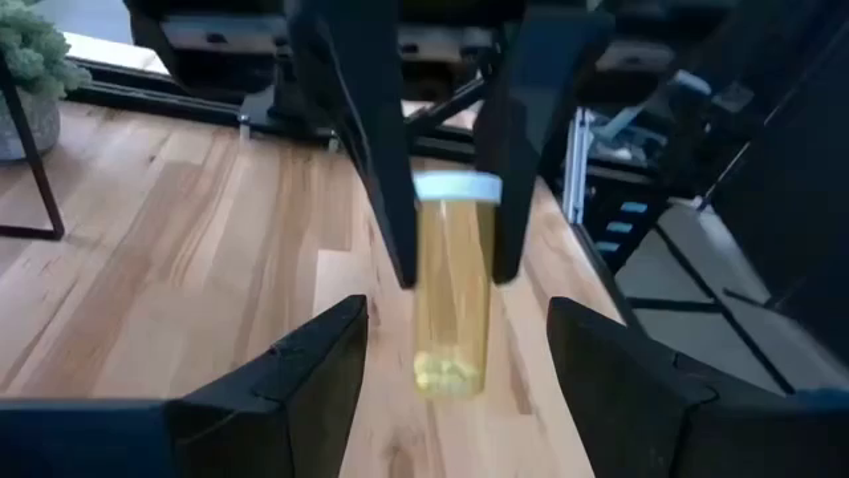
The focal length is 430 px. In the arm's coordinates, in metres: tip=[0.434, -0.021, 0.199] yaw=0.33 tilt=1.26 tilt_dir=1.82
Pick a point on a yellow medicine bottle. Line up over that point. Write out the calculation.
Yellow medicine bottle: pixel (451, 306)
Going straight down, the gripper lands at: (451, 352)
Offset right in the image ≈ -0.002 m
Offset up in the image ≈ 0.008 m
Image right, in the arm's axes = (cos(yaw), sin(yaw)) = (cos(0.33), sin(0.33)) = (0.946, 0.324)
Image up, in the arm's axes = (-sin(yaw), cos(yaw)) = (-0.324, 0.946)
Move = offset right × image right + offset up × image up = -0.002 × (0.946, 0.324) + 0.008 × (-0.324, 0.946) = (-0.004, 0.007) m
Goal = tip + move = (0.434, -0.021) + (-0.004, 0.007) = (0.430, -0.014) m
Length of the move = √((-0.004)² + 0.007²) = 0.008 m
Lined up already (within 0.02 m)? 0.008 < 0.02, so yes
